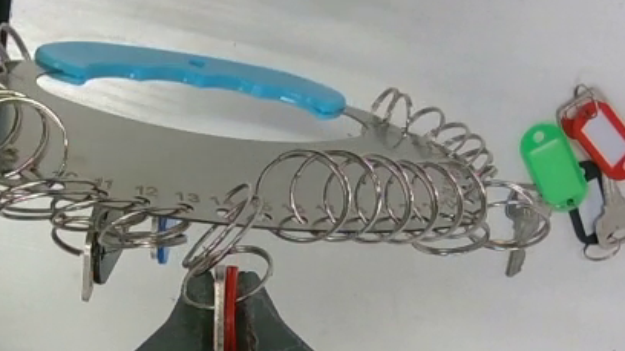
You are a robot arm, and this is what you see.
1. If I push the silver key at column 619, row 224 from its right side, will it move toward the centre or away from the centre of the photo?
toward the centre
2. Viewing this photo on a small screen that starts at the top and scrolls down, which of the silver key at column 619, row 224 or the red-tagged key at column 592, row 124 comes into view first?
the red-tagged key
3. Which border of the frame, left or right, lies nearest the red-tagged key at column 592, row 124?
right
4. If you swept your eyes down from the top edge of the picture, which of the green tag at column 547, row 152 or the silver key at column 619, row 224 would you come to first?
the green tag
